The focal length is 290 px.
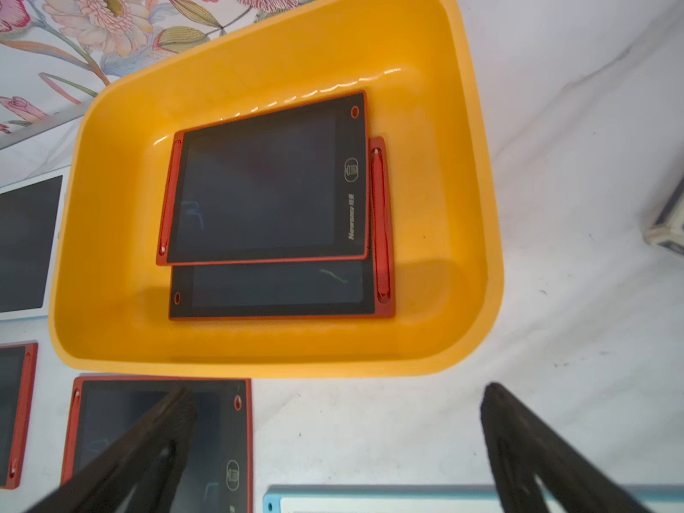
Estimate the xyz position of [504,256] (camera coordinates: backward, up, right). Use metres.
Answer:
(-0.216, 0.000, 0.120)

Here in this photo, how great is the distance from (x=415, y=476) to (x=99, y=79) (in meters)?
0.577

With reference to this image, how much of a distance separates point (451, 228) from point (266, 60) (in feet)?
0.677

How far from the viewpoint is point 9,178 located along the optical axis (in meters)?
0.416

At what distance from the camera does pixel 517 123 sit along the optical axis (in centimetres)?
22.8

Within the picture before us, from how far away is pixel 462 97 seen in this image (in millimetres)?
170

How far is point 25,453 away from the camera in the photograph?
315mm

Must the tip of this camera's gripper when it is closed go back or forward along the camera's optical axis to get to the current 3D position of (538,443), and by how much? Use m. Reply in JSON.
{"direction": "back", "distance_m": 0.021}

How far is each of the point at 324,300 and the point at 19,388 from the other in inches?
15.42

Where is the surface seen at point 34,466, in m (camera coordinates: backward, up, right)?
(-0.308, -0.213, -0.334)

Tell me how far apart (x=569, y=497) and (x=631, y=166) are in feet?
0.753

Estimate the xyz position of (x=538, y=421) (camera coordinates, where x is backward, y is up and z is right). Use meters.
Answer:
(-0.082, -0.042, 0.053)

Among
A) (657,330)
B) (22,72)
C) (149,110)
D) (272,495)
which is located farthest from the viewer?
(22,72)

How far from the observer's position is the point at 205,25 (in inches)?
13.23

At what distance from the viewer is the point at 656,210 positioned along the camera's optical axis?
196 millimetres

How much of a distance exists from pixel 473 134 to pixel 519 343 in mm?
137

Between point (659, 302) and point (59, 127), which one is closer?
point (659, 302)

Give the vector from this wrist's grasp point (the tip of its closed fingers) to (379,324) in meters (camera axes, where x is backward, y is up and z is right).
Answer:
(-0.130, -0.002, 0.031)

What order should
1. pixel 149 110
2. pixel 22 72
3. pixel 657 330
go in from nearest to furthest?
1. pixel 657 330
2. pixel 149 110
3. pixel 22 72

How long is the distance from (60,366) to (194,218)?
0.235 meters

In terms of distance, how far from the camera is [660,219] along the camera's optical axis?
0.188 meters

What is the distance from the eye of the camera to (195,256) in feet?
0.917

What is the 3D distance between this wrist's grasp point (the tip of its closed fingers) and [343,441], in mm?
156

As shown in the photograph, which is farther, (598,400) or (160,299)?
(160,299)

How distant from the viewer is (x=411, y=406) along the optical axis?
218mm

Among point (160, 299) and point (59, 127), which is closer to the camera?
point (160, 299)

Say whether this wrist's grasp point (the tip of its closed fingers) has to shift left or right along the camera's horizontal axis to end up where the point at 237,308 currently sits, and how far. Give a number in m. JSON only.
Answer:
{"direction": "left", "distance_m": 0.094}
